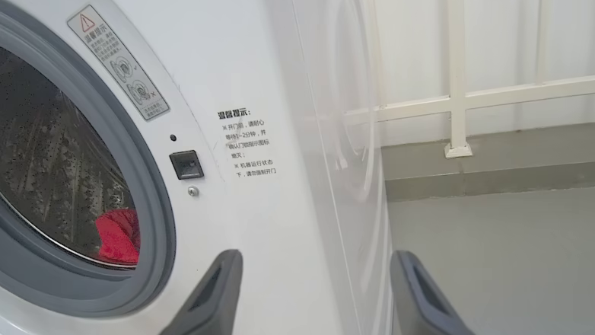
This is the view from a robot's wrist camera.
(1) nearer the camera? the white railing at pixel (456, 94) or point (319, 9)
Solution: point (319, 9)
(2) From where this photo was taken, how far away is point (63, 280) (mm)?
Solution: 433 millimetres
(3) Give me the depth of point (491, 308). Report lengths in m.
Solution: 0.626 metres
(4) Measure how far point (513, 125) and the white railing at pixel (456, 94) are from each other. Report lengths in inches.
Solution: 9.4 inches
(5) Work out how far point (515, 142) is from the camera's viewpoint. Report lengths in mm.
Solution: 1014 millimetres
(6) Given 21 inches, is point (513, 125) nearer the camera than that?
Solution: nope
